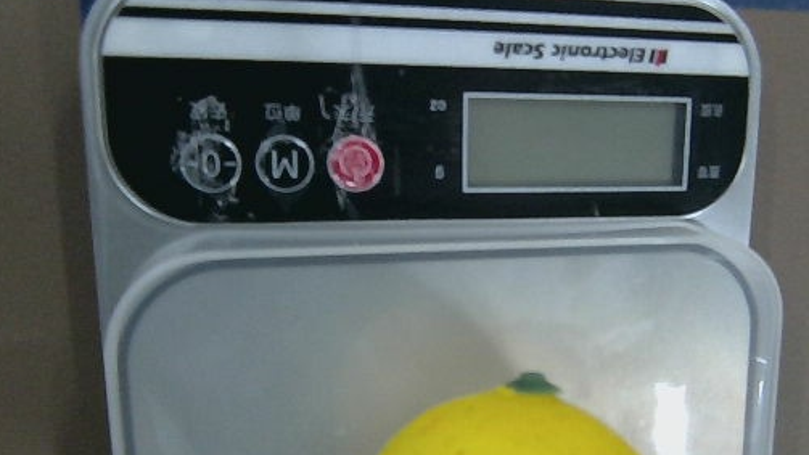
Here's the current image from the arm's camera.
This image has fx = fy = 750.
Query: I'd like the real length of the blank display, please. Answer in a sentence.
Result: The overall length of the blank display works out to 56 mm.
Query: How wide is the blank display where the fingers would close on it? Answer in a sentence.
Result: The width of the blank display is 23 mm.
